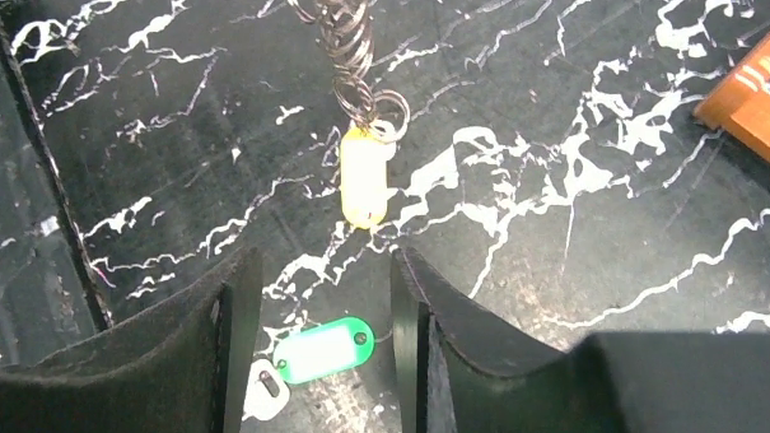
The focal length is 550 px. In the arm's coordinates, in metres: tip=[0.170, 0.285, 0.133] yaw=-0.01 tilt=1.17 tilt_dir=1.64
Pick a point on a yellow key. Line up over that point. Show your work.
Yellow key: at (364, 153)
Where the gripper would land: (381, 299)
Error right in the picture ~ -0.005 m
Error up in the picture ~ 0.069 m
Picture right, in the arm's axes = (cos(yaw), sin(yaw)) = (cos(-0.01), sin(-0.01)) = (1.000, -0.010)
Picture up, in the arm's axes = (-sin(yaw), cos(yaw)) = (0.010, 1.000)
Move = error right * picture right + error up * picture up = -0.005 * (1.000, -0.010) + 0.069 * (0.010, 1.000) = (-0.004, 0.069) m
Target = tip + move = (0.170, 0.285) + (-0.004, 0.069) = (0.166, 0.354) m
Length of the move = sqrt((-0.004)**2 + 0.069**2) = 0.069 m
Lined up already (within 0.02 m)? 0.069 >= 0.02, so no
